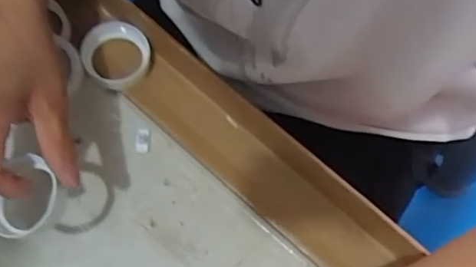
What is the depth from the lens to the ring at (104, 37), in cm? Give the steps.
Opposite edges: (80, 55), (151, 55)
True size across the line of sight ≈ 5.8 cm
Apparent size = 151 - 80 = 71 px
Focal length ≈ 530 px
Depth = focal length * true size / apparent size = 530 * 5.8 / 71 = 43.3 cm
